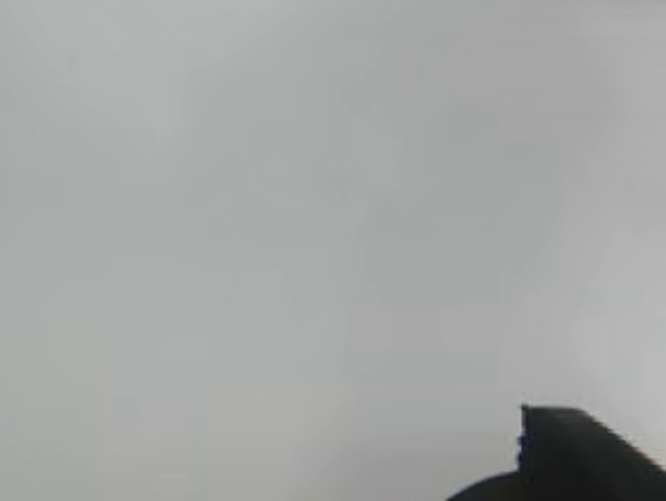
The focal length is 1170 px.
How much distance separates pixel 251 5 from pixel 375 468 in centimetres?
13.9

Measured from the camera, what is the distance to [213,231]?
0.333m

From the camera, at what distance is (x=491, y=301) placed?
0.344 metres

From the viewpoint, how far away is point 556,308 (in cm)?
34.6

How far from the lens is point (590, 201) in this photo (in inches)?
13.84

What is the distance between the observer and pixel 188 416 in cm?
32.7

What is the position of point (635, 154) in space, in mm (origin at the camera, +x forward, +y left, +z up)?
(355, -89, 29)

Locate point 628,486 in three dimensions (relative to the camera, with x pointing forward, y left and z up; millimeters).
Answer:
(106, -26, -21)

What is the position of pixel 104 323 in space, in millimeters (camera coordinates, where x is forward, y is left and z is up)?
(326, 65, -21)

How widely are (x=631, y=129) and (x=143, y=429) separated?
168 mm

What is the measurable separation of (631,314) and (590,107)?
0.062 m

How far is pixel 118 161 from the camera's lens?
1.087 ft

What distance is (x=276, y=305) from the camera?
0.334 meters

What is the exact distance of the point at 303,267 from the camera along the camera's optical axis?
336 mm

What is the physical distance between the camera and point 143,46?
33.6 cm

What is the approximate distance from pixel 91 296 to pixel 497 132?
0.421 ft

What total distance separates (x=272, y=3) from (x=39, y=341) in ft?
0.393

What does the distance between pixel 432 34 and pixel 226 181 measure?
0.248 feet
